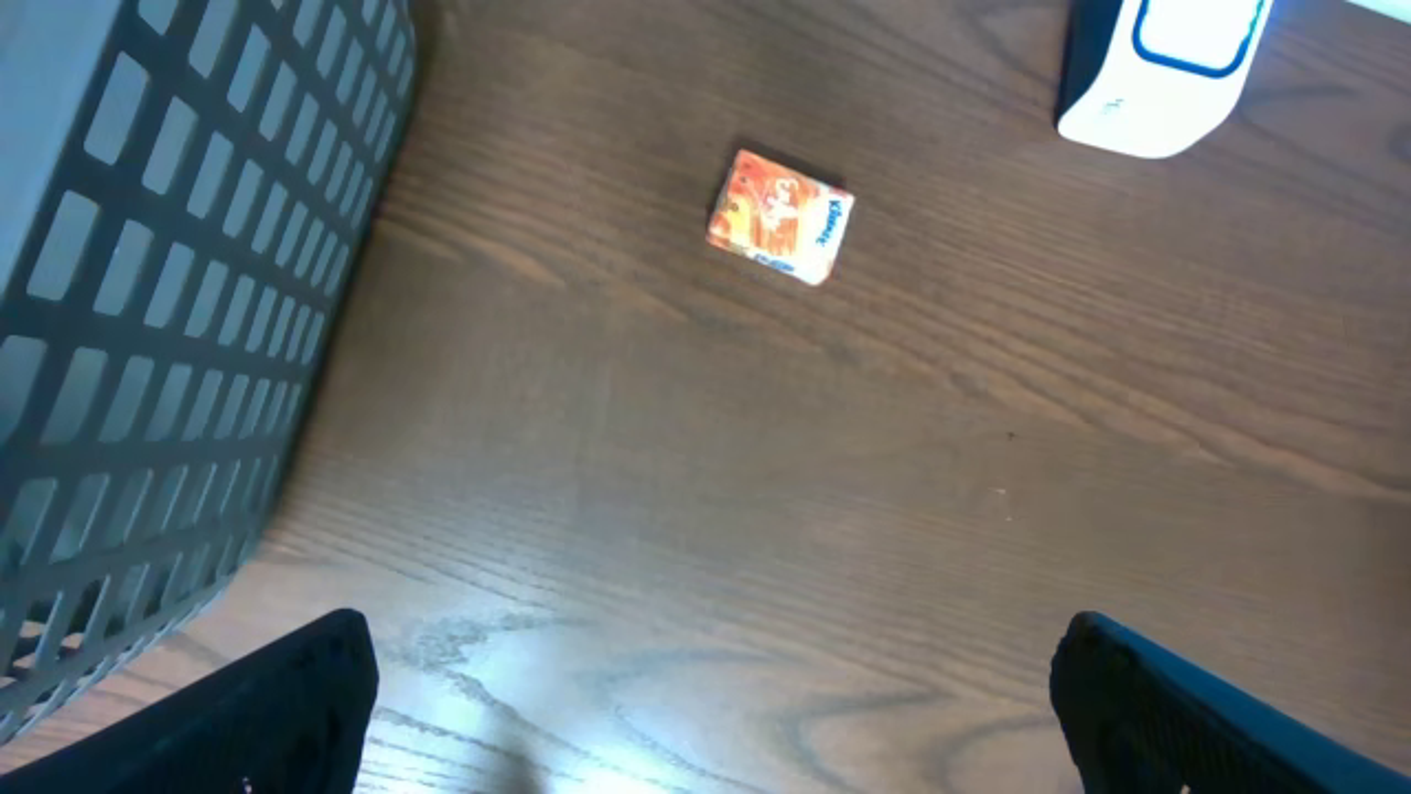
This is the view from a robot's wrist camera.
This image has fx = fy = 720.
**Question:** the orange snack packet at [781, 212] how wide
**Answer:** about 7.5 cm

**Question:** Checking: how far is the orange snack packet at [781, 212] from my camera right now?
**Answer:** about 41.6 cm

